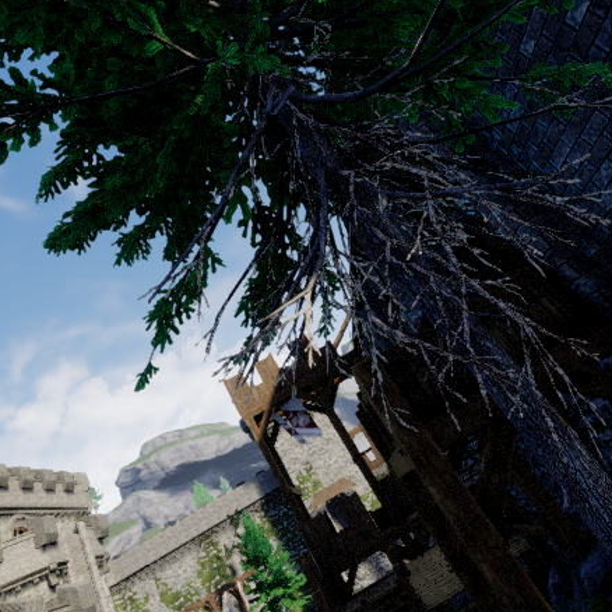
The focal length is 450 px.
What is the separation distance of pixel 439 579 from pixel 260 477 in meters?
46.8

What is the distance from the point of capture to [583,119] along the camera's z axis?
510cm

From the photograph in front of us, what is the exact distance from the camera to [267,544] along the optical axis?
35.6m

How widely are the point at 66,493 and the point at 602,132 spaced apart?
47960 millimetres

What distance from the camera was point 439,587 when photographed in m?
11.9

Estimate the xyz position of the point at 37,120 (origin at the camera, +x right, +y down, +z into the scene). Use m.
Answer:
(-1.49, -1.02, 2.36)

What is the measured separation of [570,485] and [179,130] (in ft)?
13.6

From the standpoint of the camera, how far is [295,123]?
3.54m

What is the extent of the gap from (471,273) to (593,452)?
11.9 ft

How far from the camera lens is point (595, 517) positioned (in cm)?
281

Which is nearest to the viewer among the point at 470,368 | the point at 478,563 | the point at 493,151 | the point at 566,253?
the point at 470,368

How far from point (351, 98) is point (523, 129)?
11.8 feet

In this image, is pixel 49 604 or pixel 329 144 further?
pixel 49 604

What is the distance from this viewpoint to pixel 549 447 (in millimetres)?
2942

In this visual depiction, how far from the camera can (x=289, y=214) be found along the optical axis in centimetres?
425

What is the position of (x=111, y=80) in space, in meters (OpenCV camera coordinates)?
(-1.76, -2.02, 3.91)

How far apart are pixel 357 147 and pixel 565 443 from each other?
24.6ft

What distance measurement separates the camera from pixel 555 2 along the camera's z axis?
184 inches

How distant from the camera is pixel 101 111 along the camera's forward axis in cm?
403

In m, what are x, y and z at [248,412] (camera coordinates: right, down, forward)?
(-3.10, 5.56, 22.88)

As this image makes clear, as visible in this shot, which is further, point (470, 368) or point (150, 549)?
point (150, 549)

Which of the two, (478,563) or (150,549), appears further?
(150,549)

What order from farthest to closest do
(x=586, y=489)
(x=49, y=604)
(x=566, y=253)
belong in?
(x=49, y=604), (x=566, y=253), (x=586, y=489)
